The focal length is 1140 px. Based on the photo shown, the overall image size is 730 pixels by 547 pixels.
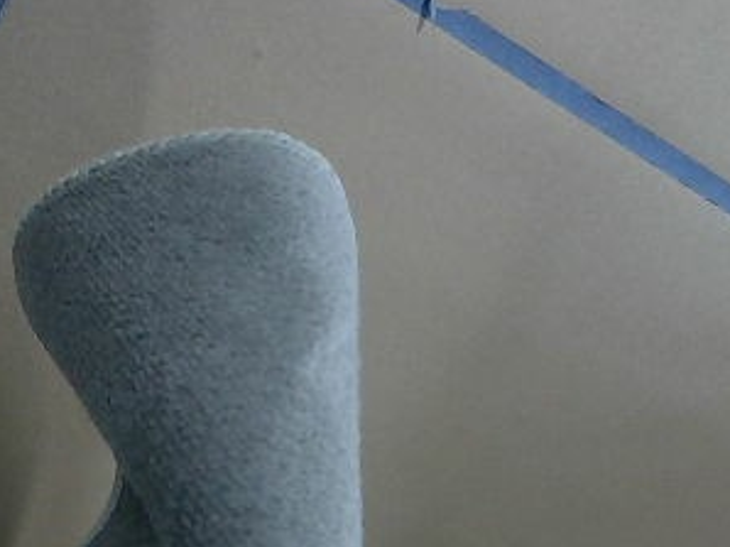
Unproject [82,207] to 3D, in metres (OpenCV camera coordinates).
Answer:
(-0.058, -0.014, 0.231)

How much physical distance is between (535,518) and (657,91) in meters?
0.164

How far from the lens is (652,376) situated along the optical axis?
1.475 ft

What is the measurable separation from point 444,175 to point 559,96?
5.3cm

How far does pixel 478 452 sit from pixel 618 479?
66mm

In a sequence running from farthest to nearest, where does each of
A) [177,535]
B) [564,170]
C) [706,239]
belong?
1. [706,239]
2. [564,170]
3. [177,535]

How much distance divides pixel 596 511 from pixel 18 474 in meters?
0.225

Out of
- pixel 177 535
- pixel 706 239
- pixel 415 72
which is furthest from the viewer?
pixel 706 239

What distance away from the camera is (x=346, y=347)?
0.742 ft

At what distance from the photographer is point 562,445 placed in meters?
0.434

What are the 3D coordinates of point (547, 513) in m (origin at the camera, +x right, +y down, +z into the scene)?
(0.069, 0.092, 0.435)

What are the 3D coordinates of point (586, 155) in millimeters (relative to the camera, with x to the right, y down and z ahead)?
(79, -42, 423)

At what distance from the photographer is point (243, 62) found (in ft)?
1.183

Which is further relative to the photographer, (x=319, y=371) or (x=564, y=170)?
(x=564, y=170)

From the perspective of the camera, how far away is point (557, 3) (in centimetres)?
41.0

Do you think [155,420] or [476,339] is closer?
[155,420]

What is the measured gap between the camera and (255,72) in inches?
14.28

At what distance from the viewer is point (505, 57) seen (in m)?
0.403

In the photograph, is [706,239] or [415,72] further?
[706,239]

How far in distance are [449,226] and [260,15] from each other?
97 millimetres

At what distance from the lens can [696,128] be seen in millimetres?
444

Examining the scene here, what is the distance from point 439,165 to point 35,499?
17.4 cm

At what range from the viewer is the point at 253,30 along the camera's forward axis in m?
0.361
